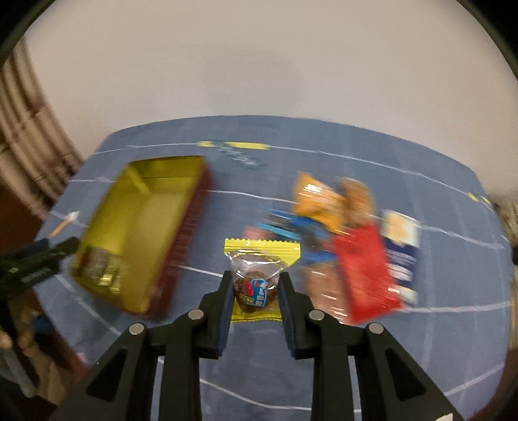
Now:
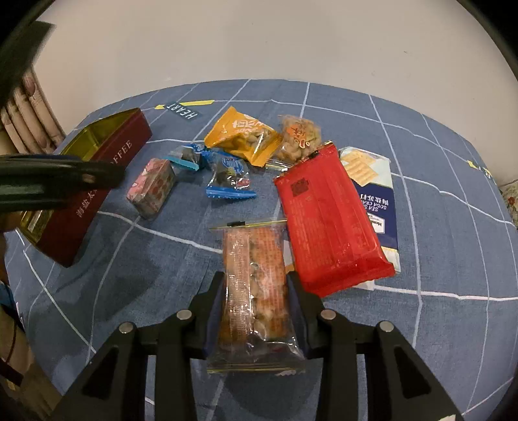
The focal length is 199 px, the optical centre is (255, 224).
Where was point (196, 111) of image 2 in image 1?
[255, 157]
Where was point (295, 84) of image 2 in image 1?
[331, 127]
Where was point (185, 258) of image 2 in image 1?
hidden
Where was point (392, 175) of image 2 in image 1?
[416, 229]
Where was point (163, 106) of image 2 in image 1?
[209, 143]
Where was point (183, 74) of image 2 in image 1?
[219, 105]
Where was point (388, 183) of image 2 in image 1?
[416, 240]
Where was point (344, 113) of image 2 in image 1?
[379, 165]
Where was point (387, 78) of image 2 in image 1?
[409, 121]
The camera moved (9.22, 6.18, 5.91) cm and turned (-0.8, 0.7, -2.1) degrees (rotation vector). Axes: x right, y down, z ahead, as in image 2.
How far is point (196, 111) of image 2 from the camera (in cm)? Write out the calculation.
Same point in image 1: (255, 157)
Lens distortion: too large to triangulate
Depth ≈ 27.7 cm
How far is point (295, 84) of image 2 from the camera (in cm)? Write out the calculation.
Same point in image 1: (331, 127)
Lens distortion: too large to triangulate
Depth ≈ 30.9 cm
